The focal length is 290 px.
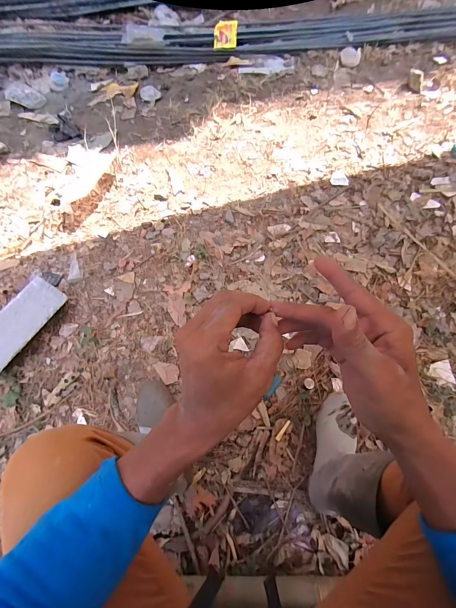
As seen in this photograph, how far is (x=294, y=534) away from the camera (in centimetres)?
64.7

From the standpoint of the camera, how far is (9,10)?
1.363 m

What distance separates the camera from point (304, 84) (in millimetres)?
1174

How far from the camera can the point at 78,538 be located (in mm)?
222

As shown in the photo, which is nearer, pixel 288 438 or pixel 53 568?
pixel 53 568

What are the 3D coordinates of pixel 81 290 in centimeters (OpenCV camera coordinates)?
(-45.4, -4.2, 88.7)

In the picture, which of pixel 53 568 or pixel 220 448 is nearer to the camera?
pixel 53 568

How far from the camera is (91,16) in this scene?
1374mm

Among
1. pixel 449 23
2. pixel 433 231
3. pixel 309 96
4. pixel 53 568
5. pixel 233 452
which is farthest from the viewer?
pixel 449 23

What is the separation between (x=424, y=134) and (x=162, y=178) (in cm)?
99.8

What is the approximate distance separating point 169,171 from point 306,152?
1.694ft

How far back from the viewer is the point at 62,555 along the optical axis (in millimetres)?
218

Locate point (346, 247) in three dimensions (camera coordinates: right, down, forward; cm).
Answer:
(38.7, -18.5, 93.5)

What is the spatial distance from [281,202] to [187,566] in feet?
3.402

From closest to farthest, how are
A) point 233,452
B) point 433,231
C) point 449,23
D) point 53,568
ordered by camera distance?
point 53,568 < point 233,452 < point 433,231 < point 449,23

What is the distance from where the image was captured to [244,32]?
51.24 inches

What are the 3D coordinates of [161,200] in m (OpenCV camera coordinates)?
(-0.235, -0.366, 1.013)

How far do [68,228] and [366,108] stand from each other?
1227 mm

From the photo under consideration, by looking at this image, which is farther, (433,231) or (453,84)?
(453,84)

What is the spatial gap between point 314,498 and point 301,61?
1.588m

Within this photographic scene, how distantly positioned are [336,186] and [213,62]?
2.686 ft

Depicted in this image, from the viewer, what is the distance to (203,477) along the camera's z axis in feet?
2.287

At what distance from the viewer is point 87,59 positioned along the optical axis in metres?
1.273
